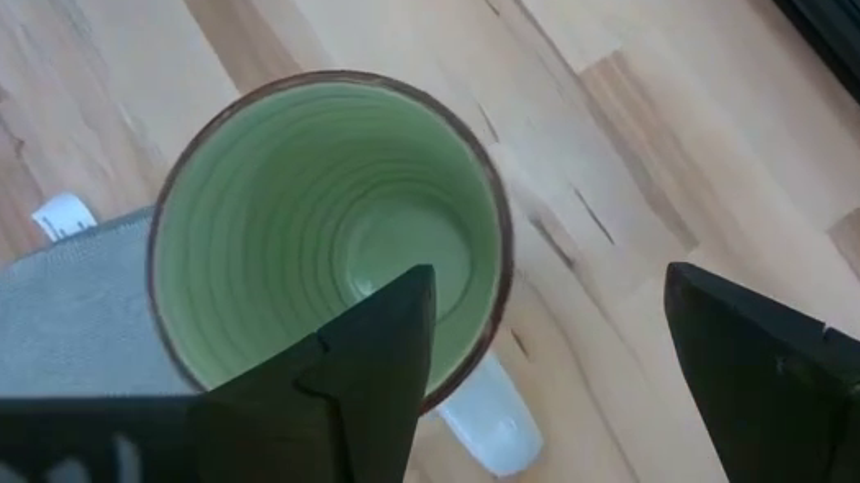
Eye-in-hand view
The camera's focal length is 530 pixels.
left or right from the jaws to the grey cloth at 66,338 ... Left.
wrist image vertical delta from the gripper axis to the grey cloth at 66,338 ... Down: 74 mm.
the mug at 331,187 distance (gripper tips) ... 106 mm.
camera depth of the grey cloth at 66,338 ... 212 mm.
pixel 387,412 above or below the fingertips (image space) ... Below.
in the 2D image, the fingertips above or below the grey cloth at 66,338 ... Above.
